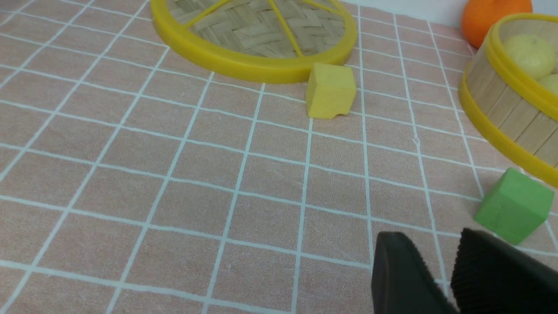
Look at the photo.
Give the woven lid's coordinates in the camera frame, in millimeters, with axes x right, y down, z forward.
(-37, -129, 378)
